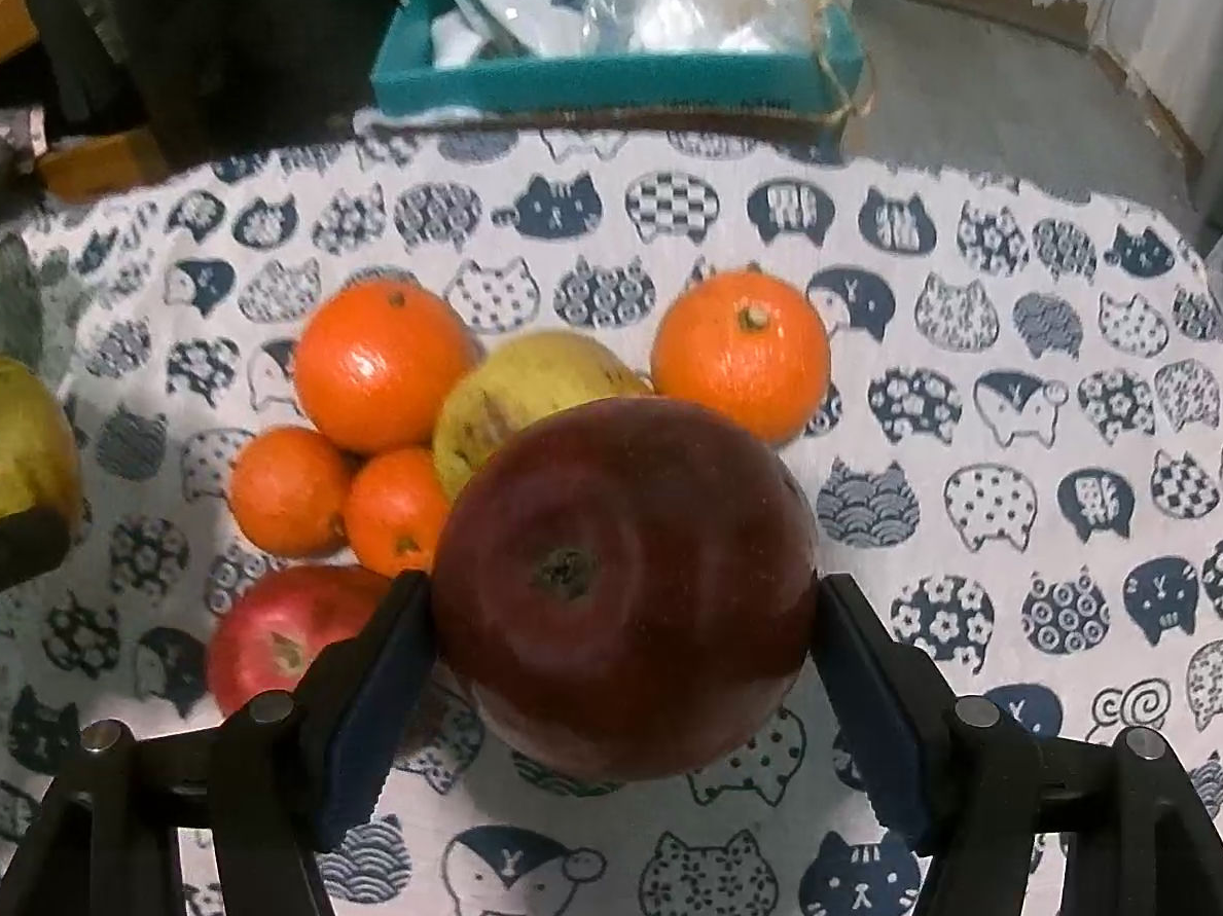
Side to side, the width of the dark red apple near (621, 590) is about 0.063 m.
Relative to the camera, the dark red apple near (621, 590) sits at a depth of 0.086 m.
